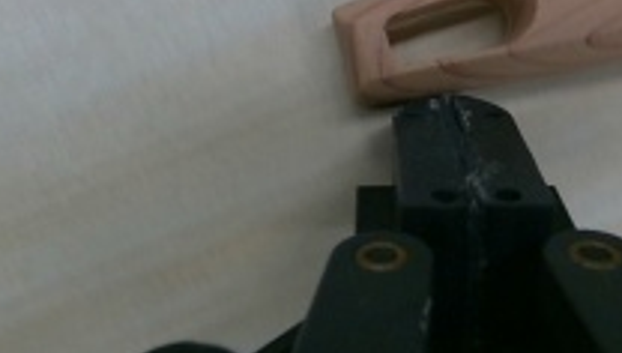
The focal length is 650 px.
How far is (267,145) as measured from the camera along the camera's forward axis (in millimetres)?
131

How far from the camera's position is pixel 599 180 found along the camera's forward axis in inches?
5.17

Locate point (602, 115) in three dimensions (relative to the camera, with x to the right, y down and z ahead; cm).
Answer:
(6.1, -1.3, 12.9)

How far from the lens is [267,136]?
0.131m

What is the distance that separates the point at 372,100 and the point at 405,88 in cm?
1.1

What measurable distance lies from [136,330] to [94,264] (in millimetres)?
15

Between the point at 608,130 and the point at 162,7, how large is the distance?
0.094 meters

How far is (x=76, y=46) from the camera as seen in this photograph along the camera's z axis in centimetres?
12.9

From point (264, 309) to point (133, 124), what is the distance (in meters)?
0.045

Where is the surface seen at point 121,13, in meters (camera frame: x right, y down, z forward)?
(-0.036, -0.032, 0.128)

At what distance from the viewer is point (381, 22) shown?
4.67 inches

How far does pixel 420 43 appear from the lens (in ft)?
0.386

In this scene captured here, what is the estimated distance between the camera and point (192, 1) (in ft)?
0.421

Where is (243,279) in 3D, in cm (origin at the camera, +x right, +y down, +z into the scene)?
(-1.3, 2.0, 13.4)

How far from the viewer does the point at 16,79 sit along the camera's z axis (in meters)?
0.129

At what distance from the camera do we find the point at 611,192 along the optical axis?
0.132 metres

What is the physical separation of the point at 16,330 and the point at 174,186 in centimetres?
3.9
